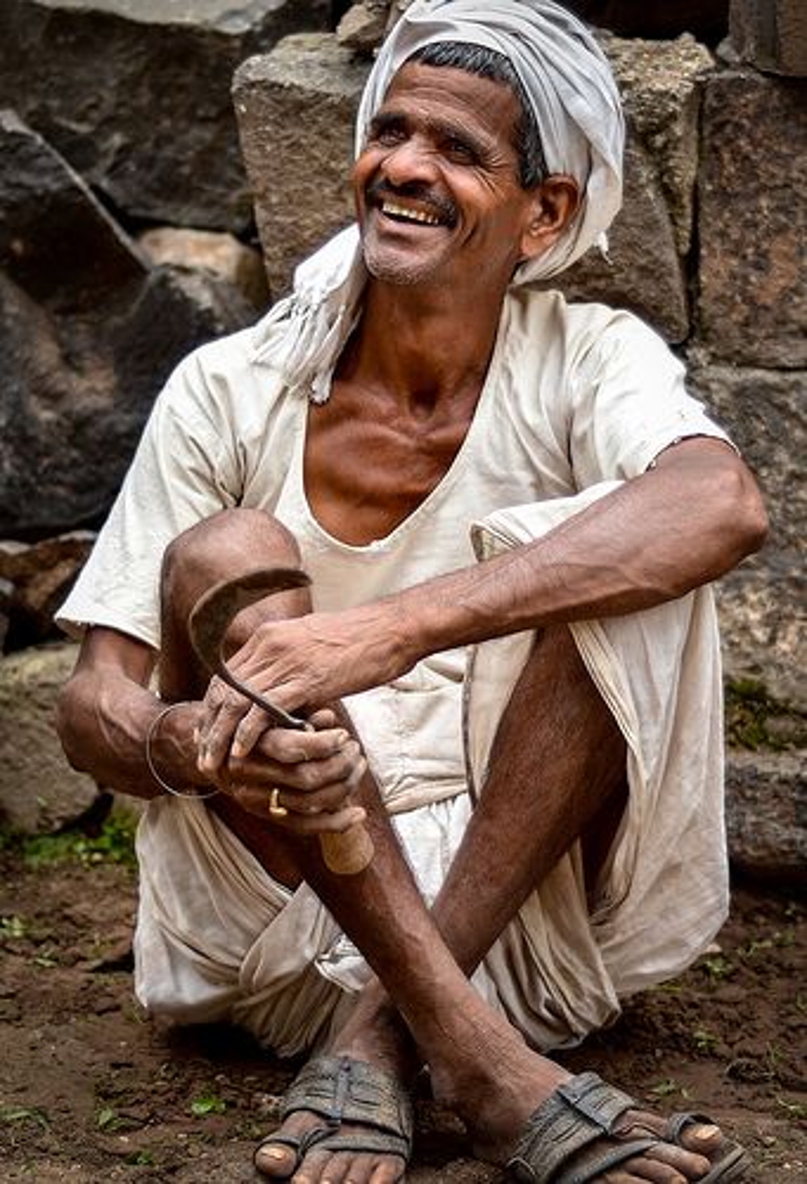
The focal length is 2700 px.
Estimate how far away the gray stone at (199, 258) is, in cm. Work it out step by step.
Opposite edges: (140, 234), (269, 298)
Real size: about 29.1 cm
Size in pixels = sqrt((269 - 140)^2 + (298 - 234)^2) = 144 px
Depth = focal length * real size / size in pixels = 2700 * 29.1 / 144 = 545.6 cm
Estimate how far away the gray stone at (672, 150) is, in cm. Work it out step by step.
Opposite edges: (631, 39), (685, 258)
Real size: about 39.5 cm
Size in pixels = sqrt((685 - 631)^2 + (258 - 39)^2) = 226 px
Depth = focal length * real size / size in pixels = 2700 * 39.5 / 226 = 471.9 cm
